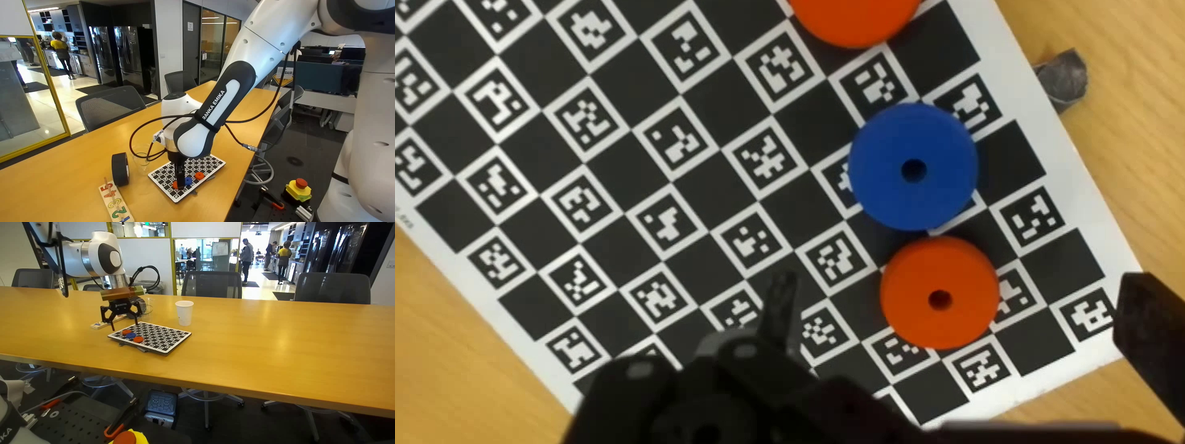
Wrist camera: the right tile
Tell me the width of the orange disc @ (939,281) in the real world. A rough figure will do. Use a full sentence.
To grasp the orange disc @ (939,281), the gripper must open about 4 centimeters.

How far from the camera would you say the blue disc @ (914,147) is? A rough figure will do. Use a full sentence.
From the viewpoint of this photo, the blue disc @ (914,147) is 17 centimeters away.

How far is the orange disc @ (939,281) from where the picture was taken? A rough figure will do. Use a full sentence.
Measured from the camera, the orange disc @ (939,281) is 18 centimeters away.

